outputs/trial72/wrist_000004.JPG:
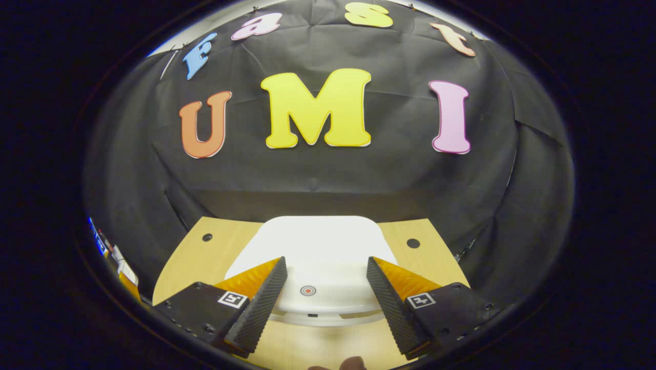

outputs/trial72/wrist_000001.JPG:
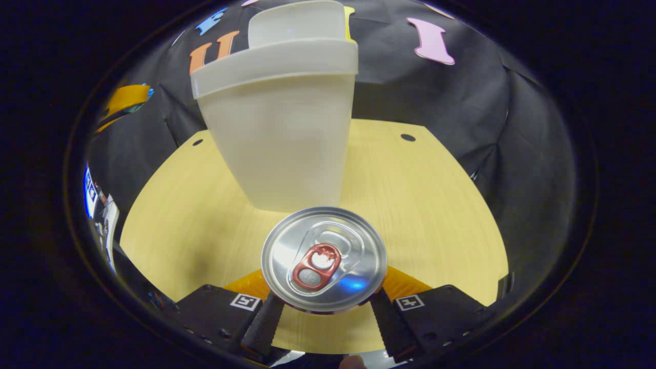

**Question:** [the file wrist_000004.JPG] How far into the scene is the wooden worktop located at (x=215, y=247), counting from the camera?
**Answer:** about 50.1 centimetres

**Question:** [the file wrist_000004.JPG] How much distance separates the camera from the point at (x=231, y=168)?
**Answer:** about 54.7 centimetres

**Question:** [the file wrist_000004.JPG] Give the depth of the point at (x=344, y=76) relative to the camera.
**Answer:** about 38.7 centimetres

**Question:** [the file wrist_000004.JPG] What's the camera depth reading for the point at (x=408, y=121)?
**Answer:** about 42.9 centimetres

